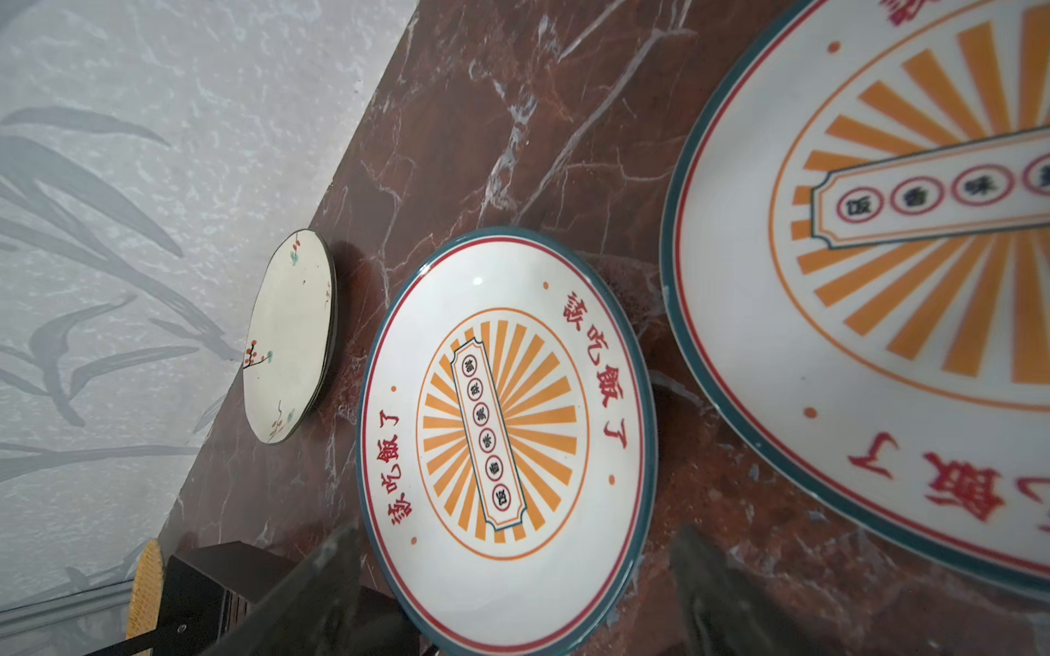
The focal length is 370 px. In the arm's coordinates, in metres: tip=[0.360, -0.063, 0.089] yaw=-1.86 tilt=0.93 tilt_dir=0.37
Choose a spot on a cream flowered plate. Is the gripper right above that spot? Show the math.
Cream flowered plate: pixel (293, 315)
Where the gripper would land: (622, 499)
Offset right in the picture ≈ -0.352 m
Offset up in the picture ≈ 0.126 m
Picture right, in the arm's axes = (cos(yaw), sin(yaw)) = (cos(-1.86), sin(-1.86)) = (-0.285, -0.958)
Picture up, in the arm's axes = (-sin(yaw), cos(yaw)) = (0.958, -0.285)
Move = offset right × picture right + offset up × picture up = -0.352 × (-0.285, -0.958) + 0.126 × (0.958, -0.285) = (0.221, 0.301) m
Goal = tip + move = (0.360, -0.063) + (0.221, 0.301) = (0.581, 0.238) m
Distance to move = √(0.221² + 0.301²) = 0.373 m
Lined up (within 0.02 m)? 0.373 ≥ 0.02, so no
